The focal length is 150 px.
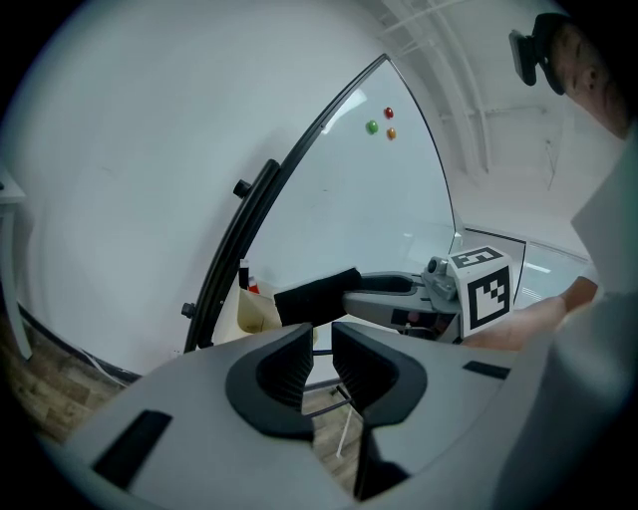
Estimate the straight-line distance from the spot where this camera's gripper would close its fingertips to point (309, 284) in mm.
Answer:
61

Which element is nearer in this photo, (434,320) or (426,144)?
(434,320)

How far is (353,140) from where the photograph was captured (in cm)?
25.7

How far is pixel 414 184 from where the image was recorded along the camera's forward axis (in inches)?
16.32

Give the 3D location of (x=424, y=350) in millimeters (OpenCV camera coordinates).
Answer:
(55, 51, 60)

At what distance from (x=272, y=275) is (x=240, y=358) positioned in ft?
0.604

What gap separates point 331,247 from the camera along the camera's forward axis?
0.292 meters

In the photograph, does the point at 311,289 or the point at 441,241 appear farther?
the point at 441,241

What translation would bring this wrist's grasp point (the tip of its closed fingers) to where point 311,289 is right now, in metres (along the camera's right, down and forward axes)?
(-0.016, -0.012, 0.056)

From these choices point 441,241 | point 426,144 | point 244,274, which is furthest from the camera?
point 441,241

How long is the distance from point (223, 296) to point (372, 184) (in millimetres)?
360

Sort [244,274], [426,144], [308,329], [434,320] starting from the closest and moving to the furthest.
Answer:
[308,329], [434,320], [244,274], [426,144]

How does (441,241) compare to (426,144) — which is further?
(441,241)

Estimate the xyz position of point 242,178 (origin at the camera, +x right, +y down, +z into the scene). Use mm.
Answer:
(-108, -104, 187)

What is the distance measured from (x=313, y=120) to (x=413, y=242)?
490mm

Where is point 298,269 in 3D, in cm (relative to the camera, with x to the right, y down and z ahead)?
(-3.6, 3.0, 26.3)

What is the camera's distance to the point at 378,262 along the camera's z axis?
15.51 inches

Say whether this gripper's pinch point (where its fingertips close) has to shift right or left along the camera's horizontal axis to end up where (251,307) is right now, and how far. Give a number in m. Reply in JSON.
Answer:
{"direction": "left", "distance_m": 0.092}

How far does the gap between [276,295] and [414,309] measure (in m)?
0.145

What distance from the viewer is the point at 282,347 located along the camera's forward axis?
7.4 centimetres

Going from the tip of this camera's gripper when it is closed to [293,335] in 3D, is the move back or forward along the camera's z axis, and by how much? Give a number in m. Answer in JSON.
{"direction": "back", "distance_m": 0.023}

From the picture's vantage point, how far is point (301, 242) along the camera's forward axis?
0.254m

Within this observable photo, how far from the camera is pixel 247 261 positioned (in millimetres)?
168

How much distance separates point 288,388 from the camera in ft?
0.243

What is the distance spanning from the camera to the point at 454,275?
4.96 inches

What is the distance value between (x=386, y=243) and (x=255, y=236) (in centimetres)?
33.3

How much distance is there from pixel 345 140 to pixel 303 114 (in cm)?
9.3
